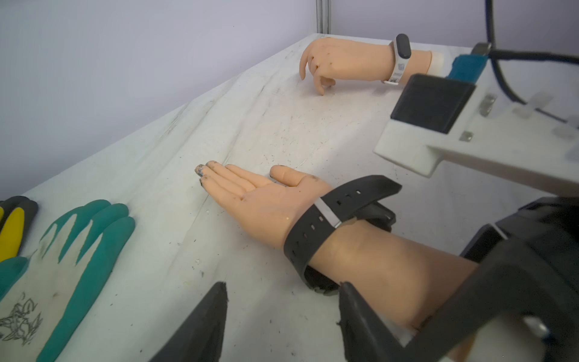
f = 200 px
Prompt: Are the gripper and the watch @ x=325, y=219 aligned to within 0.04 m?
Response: yes

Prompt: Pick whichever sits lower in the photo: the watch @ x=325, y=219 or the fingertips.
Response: the fingertips

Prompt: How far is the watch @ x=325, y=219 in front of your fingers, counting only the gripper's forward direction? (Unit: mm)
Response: 39 mm

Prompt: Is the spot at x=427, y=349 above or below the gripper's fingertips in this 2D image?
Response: below

